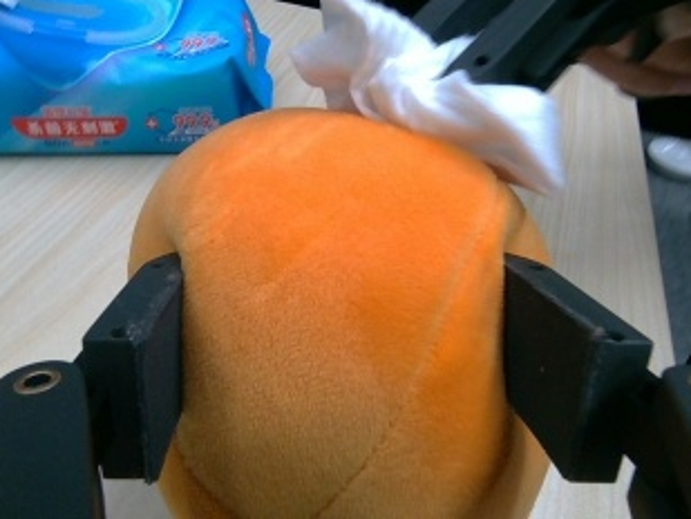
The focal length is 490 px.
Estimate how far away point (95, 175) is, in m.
0.28
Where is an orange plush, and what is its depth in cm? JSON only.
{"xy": [341, 227], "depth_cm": 8.1}
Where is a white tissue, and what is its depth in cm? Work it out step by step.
Location: (374, 61)
Opposite edges: (315, 38), (557, 138)
Size in the image = sqrt((557 - 315)^2 + (138 - 38)^2) = 262 px
Physical size ≈ 5.5 cm
Depth = focal length * physical size / size in the image = 490 * 5.5 / 262 = 10.3 cm
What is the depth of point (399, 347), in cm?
7.5
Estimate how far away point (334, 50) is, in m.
0.11
